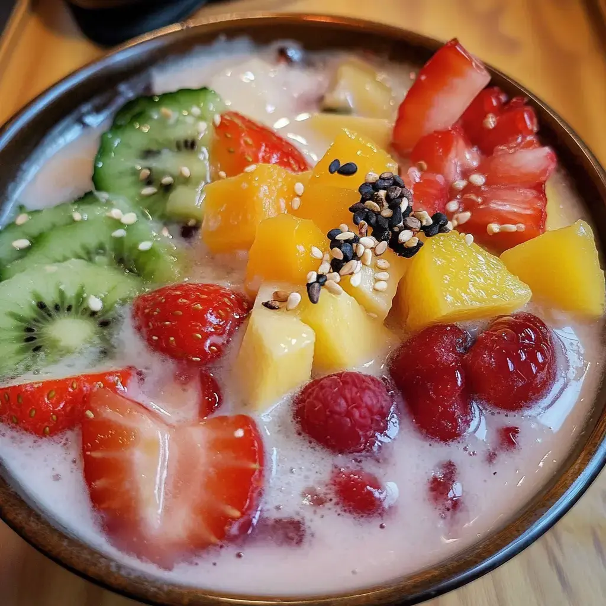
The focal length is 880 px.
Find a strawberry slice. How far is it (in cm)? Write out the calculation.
Position in the image: (170, 478)
Endpoints: (82, 451), (258, 506)
Span in the image = sqrt((258 - 82)^2 + (506 - 451)^2) = 184 px
True span: about 3.3 cm
Distance = focal length * true span / span in the image = 880 * 3.3 / 184 = 15.8 cm
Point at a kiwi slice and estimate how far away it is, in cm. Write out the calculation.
Position in the image: (160, 151)
Endpoints: (132, 199), (200, 89)
Span in the image = sqrt((200 - 132)^2 + (199 - 89)^2) = 129 px
True span: about 3.2 cm
Distance = focal length * true span / span in the image = 880 * 3.2 / 129 = 21.8 cm
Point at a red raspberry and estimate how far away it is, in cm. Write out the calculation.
Position in the image: (434, 380)
Endpoints: (427, 328), (443, 440)
Span in the image = sqrt((443 - 427)^2 + (440 - 328)^2) = 113 px
True span: about 2.2 cm
Distance = focal length * true span / span in the image = 880 * 2.2 / 113 = 17.1 cm
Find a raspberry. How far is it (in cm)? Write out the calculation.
Position in the image: (344, 411)
Endpoints: (295, 411), (390, 411)
Span in the image = 390 - 295 = 95 px
True span: about 1.8 cm
Distance = focal length * true span / span in the image = 880 * 1.8 / 95 = 16.7 cm
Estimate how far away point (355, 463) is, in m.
0.167
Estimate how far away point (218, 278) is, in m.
0.194
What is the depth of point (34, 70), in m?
0.264
